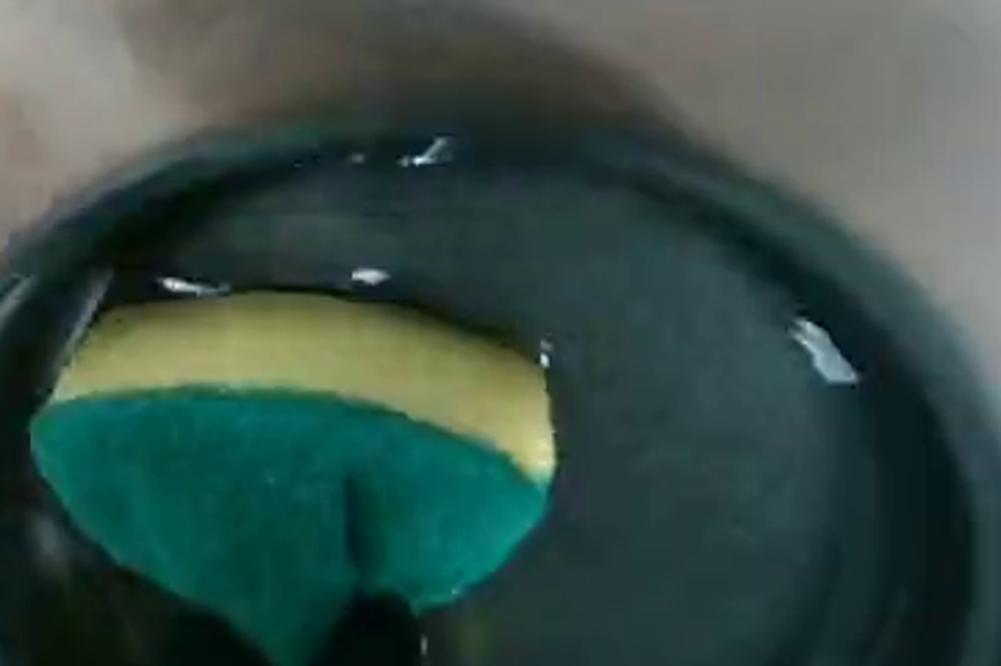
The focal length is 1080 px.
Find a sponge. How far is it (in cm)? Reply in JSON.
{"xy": [295, 470], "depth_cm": 13.7}
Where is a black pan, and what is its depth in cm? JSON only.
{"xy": [725, 470], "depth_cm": 16.5}
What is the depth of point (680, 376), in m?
0.159
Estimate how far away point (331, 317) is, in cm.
15.1
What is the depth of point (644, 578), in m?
0.176
